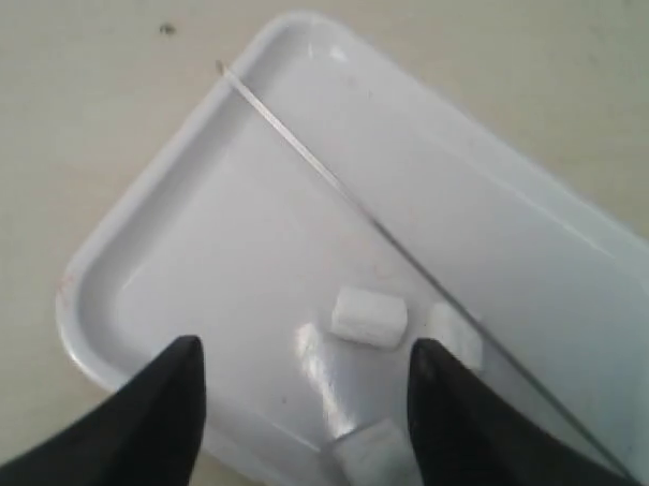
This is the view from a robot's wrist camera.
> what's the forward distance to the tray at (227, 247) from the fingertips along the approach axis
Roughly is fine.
About 4 in
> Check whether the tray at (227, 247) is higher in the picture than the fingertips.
Yes
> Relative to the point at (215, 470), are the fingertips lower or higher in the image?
Higher
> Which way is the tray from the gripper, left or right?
Left
